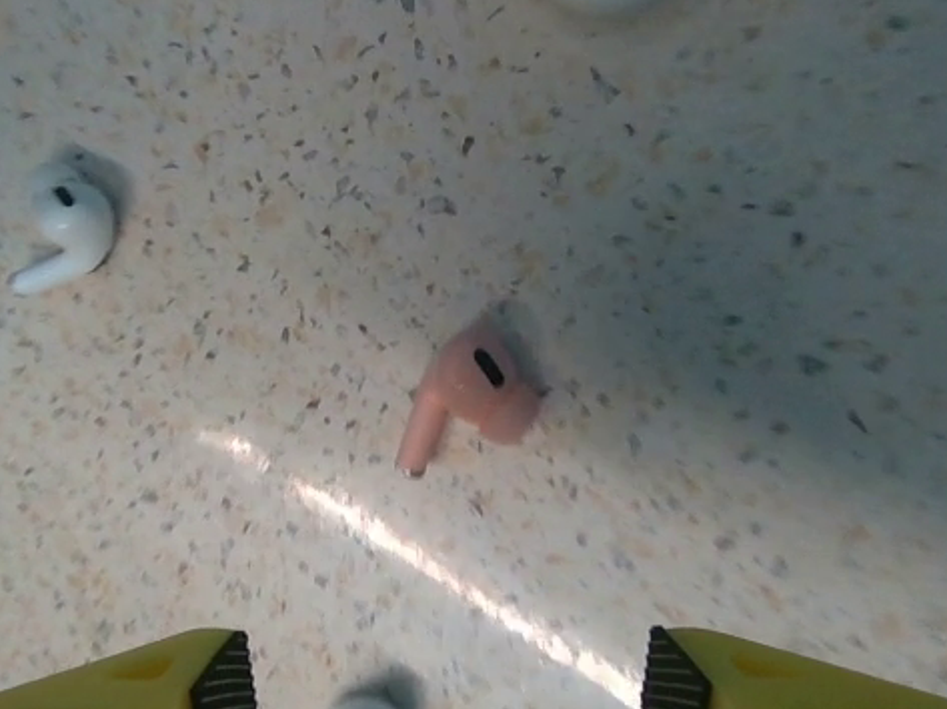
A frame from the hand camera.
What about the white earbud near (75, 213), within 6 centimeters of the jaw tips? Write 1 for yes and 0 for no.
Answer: 0
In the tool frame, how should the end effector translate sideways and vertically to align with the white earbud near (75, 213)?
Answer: 7.6 centimeters left / 3.2 centimeters up
